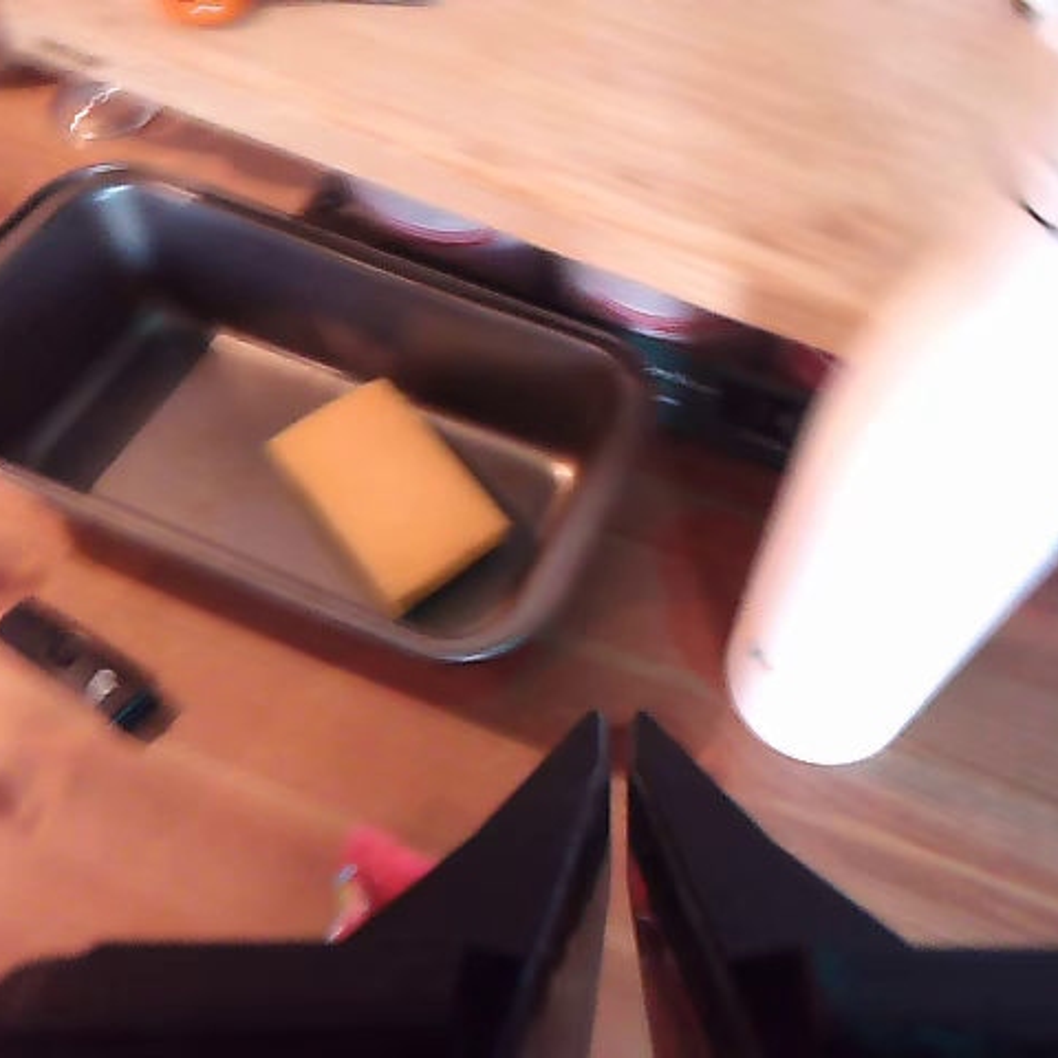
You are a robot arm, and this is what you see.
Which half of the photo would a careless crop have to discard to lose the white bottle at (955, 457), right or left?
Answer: right
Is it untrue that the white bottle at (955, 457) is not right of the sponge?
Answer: yes
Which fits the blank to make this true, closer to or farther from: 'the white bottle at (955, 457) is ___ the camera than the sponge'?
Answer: closer to
